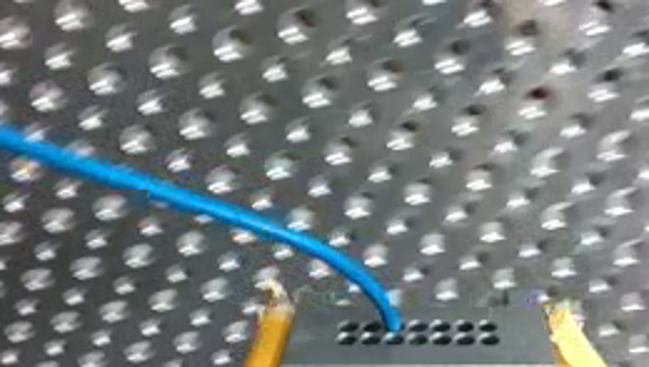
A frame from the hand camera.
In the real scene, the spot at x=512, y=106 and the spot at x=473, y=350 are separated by 121 mm, point to point.
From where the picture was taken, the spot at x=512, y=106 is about 218 mm away.
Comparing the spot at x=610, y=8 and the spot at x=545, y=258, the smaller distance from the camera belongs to the spot at x=610, y=8.
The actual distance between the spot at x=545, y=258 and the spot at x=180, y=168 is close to 122 mm.
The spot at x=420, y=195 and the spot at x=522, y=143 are 36 mm apart.
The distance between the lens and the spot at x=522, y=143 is 223 mm.
